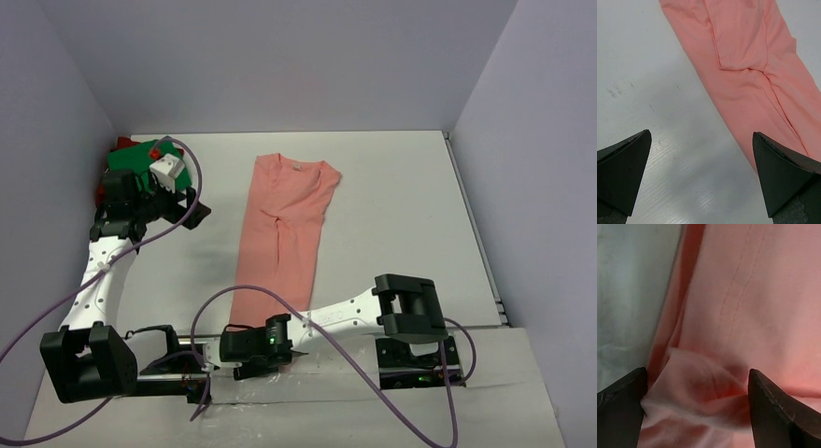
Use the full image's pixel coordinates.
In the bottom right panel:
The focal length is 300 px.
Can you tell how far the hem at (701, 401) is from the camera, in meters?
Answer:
0.146 m.
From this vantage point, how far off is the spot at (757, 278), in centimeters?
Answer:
13.9 cm.
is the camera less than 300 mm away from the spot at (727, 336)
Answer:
Yes.
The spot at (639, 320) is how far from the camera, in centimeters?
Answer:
14.5 cm.
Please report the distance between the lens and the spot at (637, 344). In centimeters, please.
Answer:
15.1 cm.
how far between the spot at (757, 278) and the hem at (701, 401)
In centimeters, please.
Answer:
6.5 cm.
